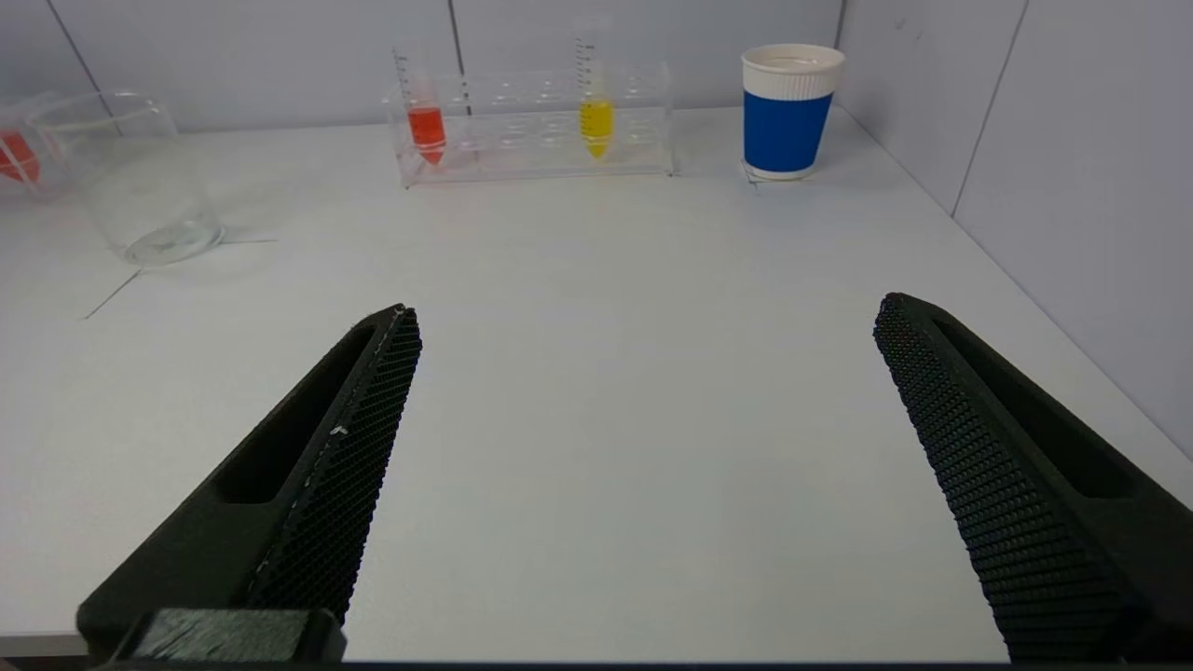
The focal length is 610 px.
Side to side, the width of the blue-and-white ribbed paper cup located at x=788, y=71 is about 6 cm.
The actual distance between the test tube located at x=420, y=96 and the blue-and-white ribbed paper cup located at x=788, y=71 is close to 30 cm.
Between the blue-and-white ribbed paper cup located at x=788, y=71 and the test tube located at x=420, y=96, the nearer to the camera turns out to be the blue-and-white ribbed paper cup.
